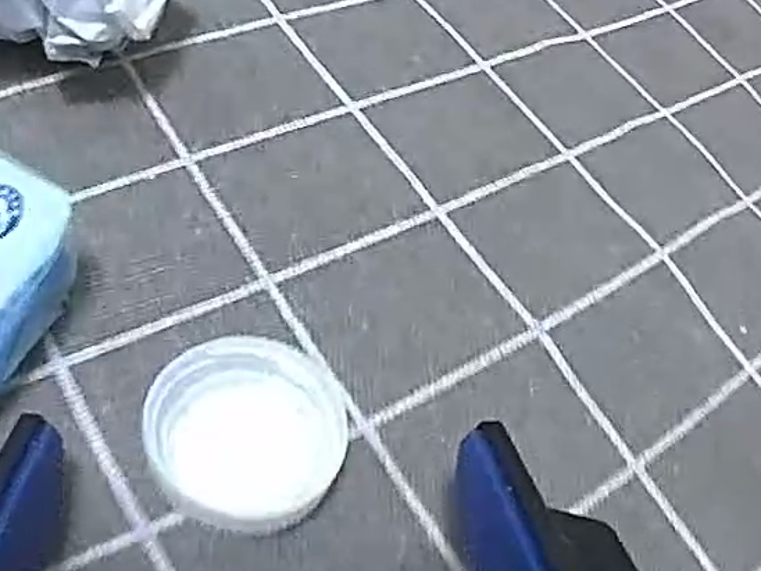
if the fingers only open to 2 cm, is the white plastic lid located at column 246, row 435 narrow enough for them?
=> no
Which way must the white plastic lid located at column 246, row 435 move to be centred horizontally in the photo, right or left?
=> right
